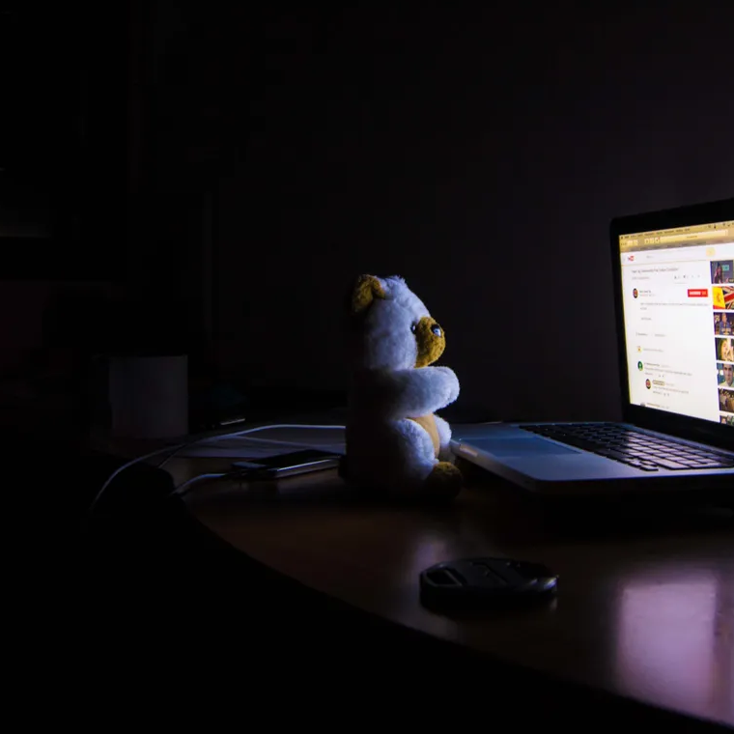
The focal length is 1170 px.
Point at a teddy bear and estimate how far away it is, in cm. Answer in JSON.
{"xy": [398, 396], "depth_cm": 97.2}
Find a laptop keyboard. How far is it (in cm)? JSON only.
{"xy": [638, 448], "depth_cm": 99.0}
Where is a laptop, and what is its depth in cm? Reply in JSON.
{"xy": [688, 363], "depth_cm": 103.4}
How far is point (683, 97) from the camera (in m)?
1.200
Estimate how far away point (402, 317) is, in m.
0.997
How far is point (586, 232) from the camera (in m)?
1.311
